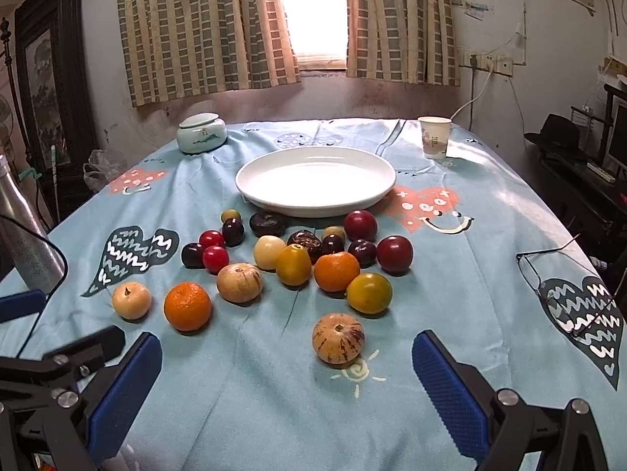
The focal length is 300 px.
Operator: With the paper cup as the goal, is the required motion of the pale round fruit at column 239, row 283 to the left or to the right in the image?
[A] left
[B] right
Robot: [B] right
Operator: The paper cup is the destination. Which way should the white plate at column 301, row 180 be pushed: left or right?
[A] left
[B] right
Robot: [B] right
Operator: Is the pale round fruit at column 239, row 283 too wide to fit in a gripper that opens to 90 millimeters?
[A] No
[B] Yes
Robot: [A] No
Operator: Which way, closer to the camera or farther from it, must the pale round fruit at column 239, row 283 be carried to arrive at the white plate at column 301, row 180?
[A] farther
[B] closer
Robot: [A] farther
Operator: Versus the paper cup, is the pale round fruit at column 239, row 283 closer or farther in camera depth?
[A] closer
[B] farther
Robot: [A] closer
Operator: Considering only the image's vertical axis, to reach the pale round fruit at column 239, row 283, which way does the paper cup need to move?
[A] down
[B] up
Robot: [A] down
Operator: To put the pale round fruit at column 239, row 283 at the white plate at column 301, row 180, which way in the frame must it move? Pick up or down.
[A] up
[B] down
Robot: [A] up
